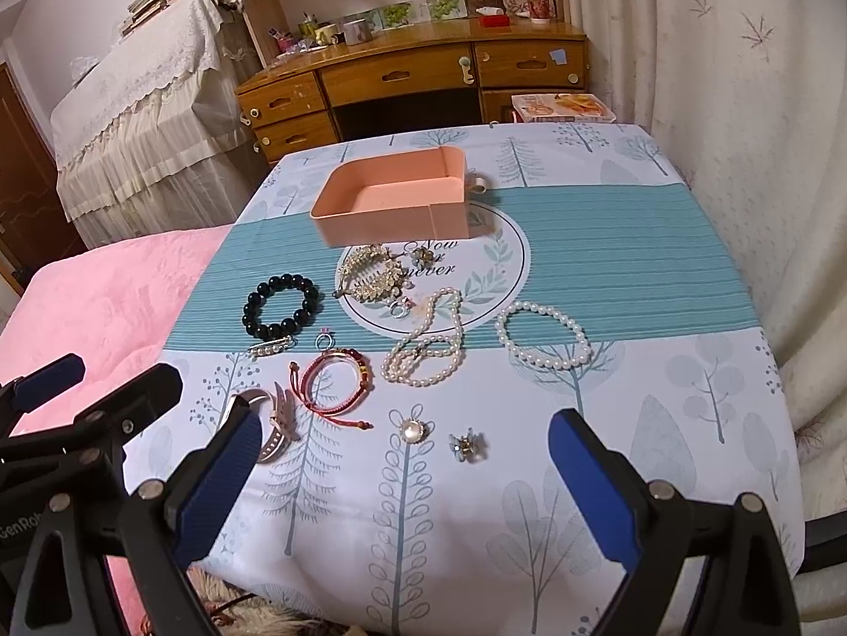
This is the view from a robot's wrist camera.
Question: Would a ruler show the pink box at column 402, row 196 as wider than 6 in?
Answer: yes

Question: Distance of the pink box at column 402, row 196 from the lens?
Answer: Somewhere near 46.4 cm.

